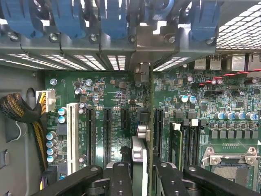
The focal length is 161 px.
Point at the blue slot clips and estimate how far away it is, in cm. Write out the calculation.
Position in the image: (114, 18)
Edge pixels: (100, 20), (125, 18)
Size in pixels = sqrt((125 - 100)^2 + (20 - 18)^2) = 25 px
Real size ≈ 1.1 cm
Depth = focal length * real size / size in pixels = 161 * 1.1 / 25 = 7.1 cm
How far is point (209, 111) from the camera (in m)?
0.199
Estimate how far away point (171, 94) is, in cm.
19.6
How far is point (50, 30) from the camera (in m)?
0.080
